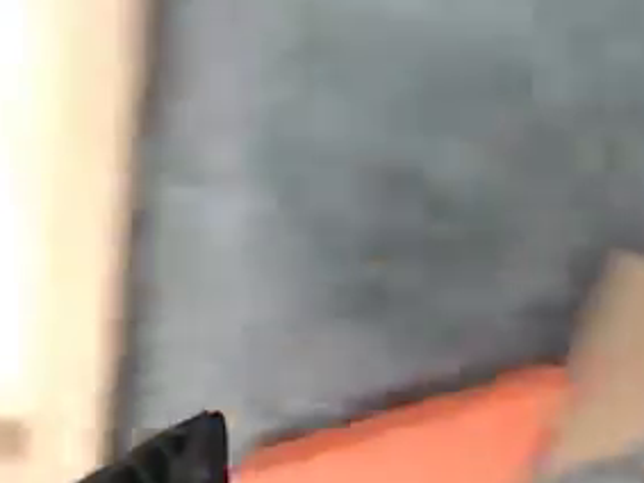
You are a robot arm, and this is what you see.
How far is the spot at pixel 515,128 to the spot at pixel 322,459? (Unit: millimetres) 52 mm.
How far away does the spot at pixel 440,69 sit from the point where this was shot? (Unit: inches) 5.4 in.
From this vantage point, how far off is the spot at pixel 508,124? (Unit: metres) 0.138 m.
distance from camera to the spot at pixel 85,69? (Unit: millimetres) 127 mm.
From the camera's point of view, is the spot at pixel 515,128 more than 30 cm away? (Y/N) N.
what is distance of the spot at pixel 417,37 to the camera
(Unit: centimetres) 13.5 cm.
